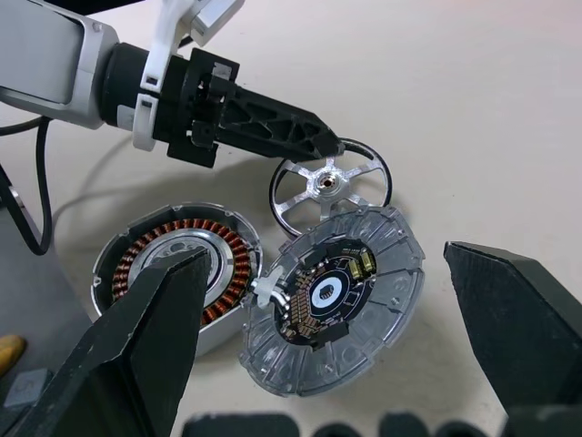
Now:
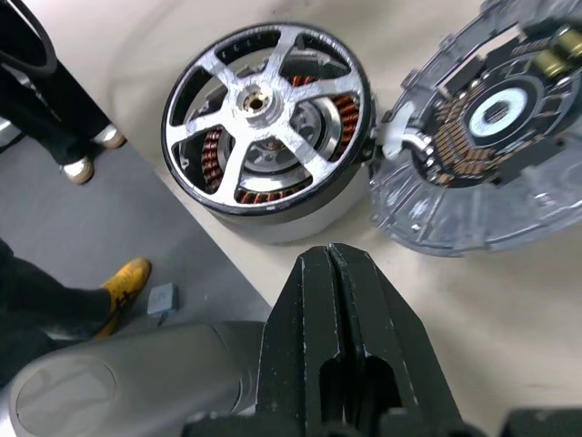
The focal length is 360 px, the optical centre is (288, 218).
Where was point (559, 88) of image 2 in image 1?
[357, 288]
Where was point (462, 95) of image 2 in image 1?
[312, 270]
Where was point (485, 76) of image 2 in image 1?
[326, 262]
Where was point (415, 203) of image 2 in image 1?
[268, 349]
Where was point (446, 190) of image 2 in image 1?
[288, 344]
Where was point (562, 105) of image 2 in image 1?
[356, 300]
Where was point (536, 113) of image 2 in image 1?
[344, 301]
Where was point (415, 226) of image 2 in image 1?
[263, 369]
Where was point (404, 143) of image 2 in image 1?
[271, 297]
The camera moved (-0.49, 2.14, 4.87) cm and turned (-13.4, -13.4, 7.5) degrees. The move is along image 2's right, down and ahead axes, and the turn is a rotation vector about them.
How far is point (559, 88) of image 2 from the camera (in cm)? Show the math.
Same point in image 1: (357, 288)
Lens distortion: small
With the camera's turn undone = (357, 288) rotated by (13.4, 13.4, -7.5) degrees = (452, 189)
Disparity in x = 452 - 559 = -107 px
Pixels from centre = 452 - 288 = 164 px
Depth = (focal length * move right - pixels from centre * move ahead) / disparity = (360 * (-0.49) - 164 * 4.87) / (-107) = (-176.4 - 798.68) / (-107) = -975.08 / (-107) = 9.1 cm
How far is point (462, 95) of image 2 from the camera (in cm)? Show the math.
Same point in image 1: (312, 270)
Lens distortion: small
With the camera's turn undone = (312, 270) rotated by (13.4, 13.4, -7.5) degrees = (401, 176)
Disparity in y = 176 - 95 = 81 px
Pixels from centre = 176 - 218 = -42 px
Depth = (focal length * move down - pixels from centre * move ahead) / disparity = (360 * 2.14 - (-42) * 4.87) / 81 = (770.4 - (-204.54)) / 81 = 974.94 / 81 = 12.0 cm
